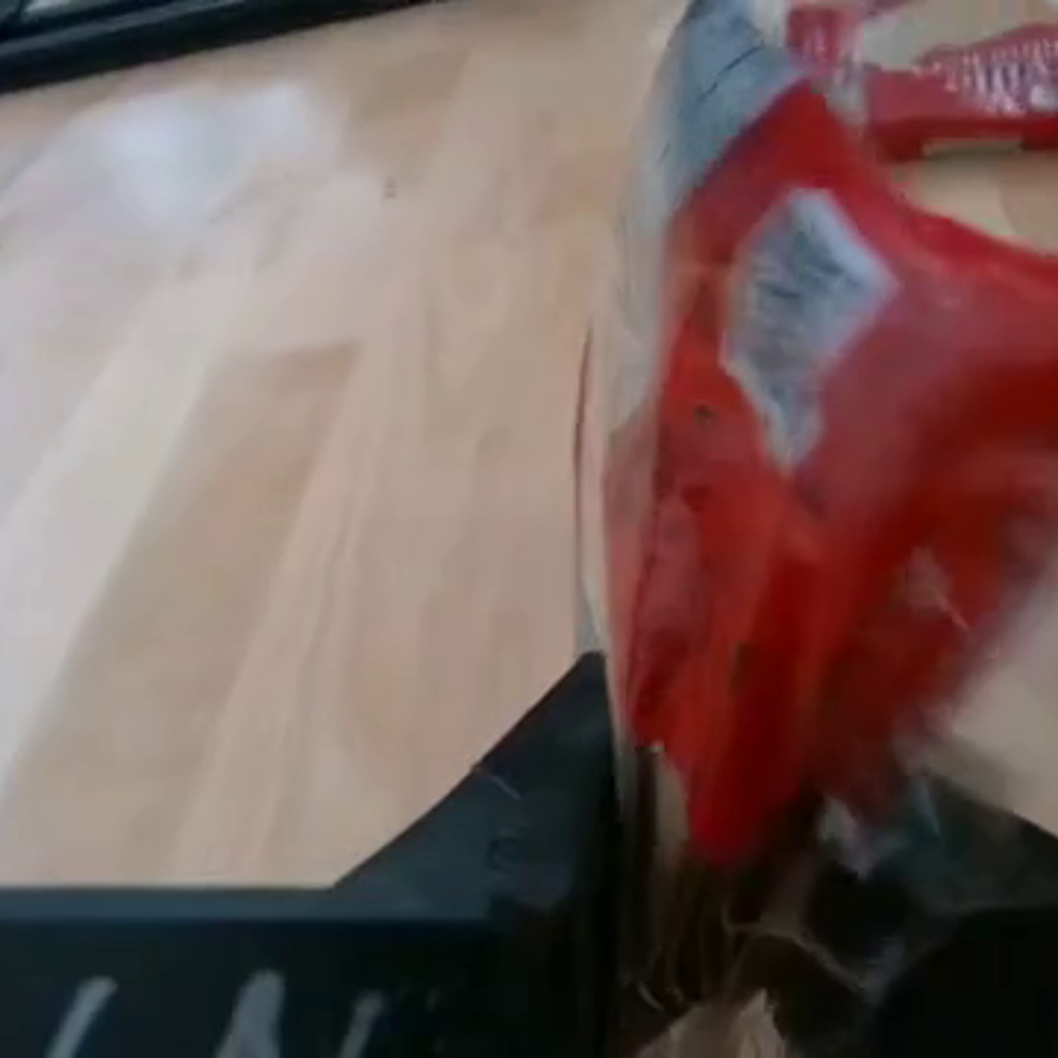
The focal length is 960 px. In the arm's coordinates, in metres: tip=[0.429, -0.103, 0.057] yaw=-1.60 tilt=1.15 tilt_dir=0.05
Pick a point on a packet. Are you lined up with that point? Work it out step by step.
Packet: pixel (959, 74)
Spot straight below the gripper: (720, 930)
Gap right in the image ≈ 0.103 m
Gap up in the image ≈ 0.245 m
Image right, in the arm's axes = (cos(yaw), sin(yaw)) = (cos(-1.60), sin(-1.60)) = (-0.029, -1.000)
Image up, in the arm's axes = (-sin(yaw), cos(yaw)) = (1.000, -0.029)
Move = gap right × image right + gap up × image up = 0.103 × (-0.029, -1.000) + 0.245 × (1.000, -0.029) = (0.242, -0.110) m
New position = tip + move = (0.429, -0.103) + (0.242, -0.110) = (0.671, -0.213) m
Distance to move = √(0.242² + (-0.110)²) = 0.266 m
Lined up (within 0.02 m)? 0.266 ≥ 0.02, so no
